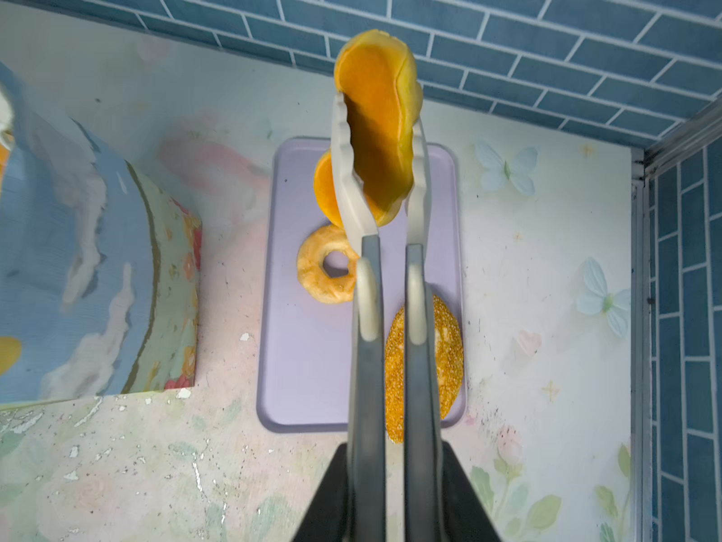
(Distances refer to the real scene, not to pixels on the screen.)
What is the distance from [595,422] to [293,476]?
0.407 m

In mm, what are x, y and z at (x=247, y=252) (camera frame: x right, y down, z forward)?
(-154, -22, 442)

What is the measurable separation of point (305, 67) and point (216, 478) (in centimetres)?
57.4

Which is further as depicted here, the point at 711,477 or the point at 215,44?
the point at 215,44

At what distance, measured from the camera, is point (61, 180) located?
0.210m

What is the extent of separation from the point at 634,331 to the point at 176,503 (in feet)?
2.192

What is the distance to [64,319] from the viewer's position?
0.215 m

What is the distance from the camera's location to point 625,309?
0.416 metres

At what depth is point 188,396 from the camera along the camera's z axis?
40.1 centimetres

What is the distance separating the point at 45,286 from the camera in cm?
20.0

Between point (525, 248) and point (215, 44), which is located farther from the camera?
point (215, 44)

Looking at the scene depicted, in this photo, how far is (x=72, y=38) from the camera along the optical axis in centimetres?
52.6

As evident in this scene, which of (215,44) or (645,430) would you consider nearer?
(645,430)

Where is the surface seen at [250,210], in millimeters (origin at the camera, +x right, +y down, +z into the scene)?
(-155, -79, 457)

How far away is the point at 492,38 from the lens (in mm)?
405

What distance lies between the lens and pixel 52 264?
0.202m

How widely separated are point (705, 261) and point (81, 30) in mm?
984

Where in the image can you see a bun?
(378, 118)
